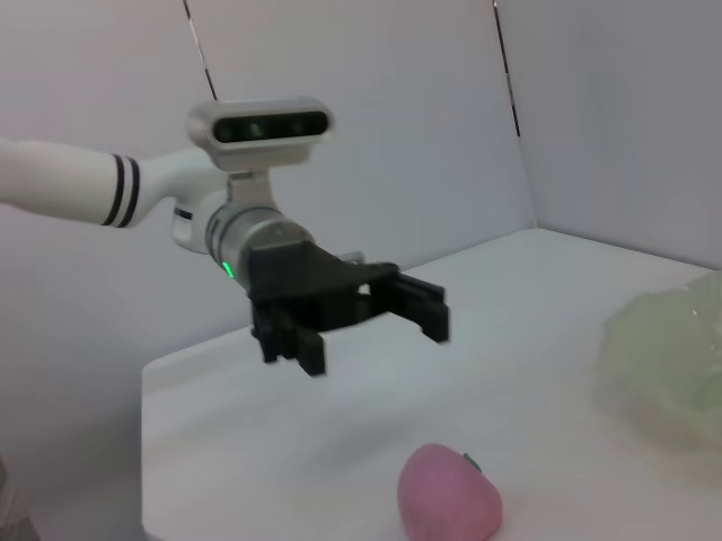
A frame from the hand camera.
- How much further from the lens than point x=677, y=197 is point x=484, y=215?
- around 276 mm
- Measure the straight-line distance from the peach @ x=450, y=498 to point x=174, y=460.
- around 312 mm
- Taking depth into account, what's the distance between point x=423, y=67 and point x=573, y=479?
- around 639 mm
